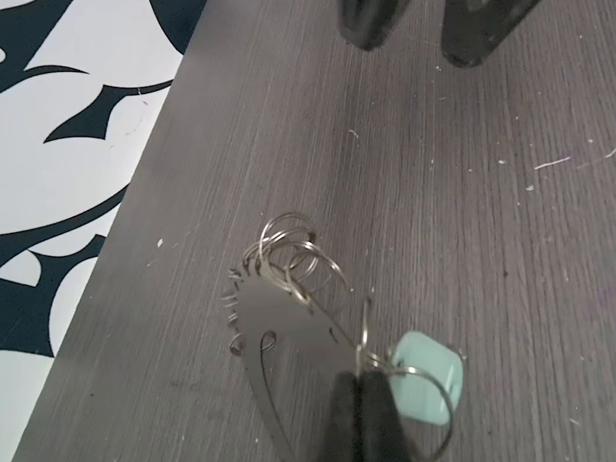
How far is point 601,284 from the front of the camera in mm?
159

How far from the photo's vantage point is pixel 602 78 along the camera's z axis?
183 millimetres

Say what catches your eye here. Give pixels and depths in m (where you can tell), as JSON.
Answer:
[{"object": "counter", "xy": [577, 260], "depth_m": 0.168}, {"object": "keyring", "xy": [266, 316]}]

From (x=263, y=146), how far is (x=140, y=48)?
31.0 centimetres

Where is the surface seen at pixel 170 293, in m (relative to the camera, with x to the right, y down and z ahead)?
(-0.109, 0.044, 0.354)

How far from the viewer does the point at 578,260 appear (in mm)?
167

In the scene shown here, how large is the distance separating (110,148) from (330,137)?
33.0 cm

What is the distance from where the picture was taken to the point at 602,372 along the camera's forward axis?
152 mm

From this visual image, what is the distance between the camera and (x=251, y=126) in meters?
0.373

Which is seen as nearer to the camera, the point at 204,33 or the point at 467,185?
the point at 467,185

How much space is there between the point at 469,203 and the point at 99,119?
45.9 centimetres

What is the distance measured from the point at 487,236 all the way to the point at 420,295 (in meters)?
0.045

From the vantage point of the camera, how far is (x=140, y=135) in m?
0.536

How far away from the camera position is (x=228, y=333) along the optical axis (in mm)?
292

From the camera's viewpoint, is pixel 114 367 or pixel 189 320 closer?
pixel 189 320

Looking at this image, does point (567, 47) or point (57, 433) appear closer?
point (567, 47)

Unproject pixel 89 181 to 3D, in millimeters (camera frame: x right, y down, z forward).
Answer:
(-246, -57, 492)

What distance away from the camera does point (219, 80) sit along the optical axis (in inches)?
17.74
